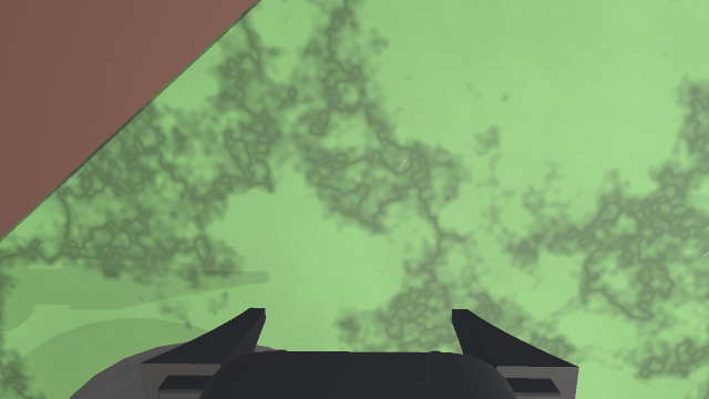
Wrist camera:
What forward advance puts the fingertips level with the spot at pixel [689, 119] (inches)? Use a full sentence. Looking down the gripper's axis, the fingertips are behind the spot at pixel [689, 119] by 1.7 inches.
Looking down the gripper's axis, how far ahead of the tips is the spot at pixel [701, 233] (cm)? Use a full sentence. The along-axis distance from the fingertips to the spot at pixel [701, 233] works out to 4.1 centimeters.
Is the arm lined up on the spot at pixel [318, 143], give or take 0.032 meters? Nope.
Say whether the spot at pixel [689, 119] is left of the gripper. Nope.
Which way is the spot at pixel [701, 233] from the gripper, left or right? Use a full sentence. Aligning the TCP with the spot at pixel [701, 233] requires a shift to the right.
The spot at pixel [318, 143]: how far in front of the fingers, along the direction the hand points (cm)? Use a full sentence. In the gripper's forward direction, the gap from the tips to the spot at pixel [318, 143] measures 4.5 centimeters.
